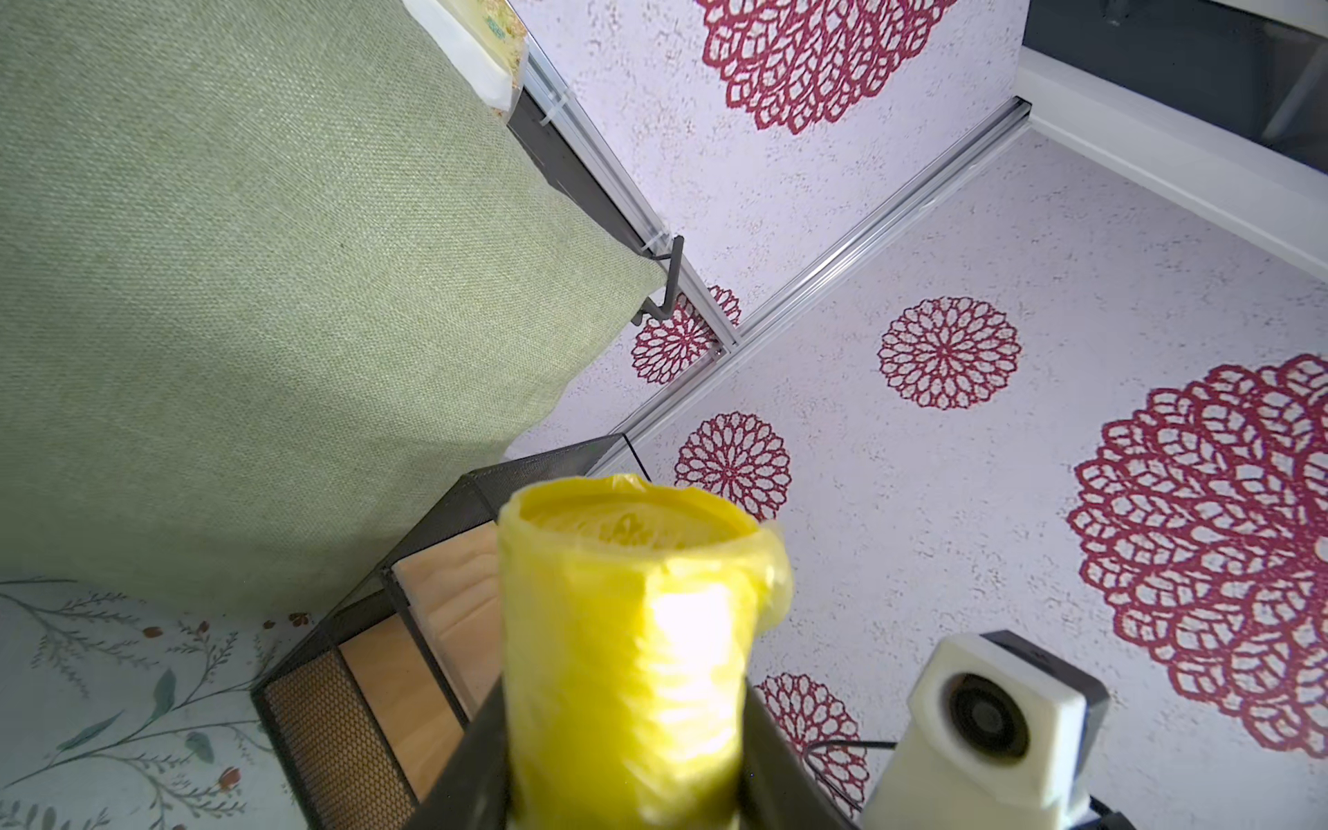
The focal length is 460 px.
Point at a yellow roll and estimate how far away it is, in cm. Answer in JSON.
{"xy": [652, 748], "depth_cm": 6.1}
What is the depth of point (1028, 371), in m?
0.627
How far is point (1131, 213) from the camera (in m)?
0.619
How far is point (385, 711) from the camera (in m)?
0.378
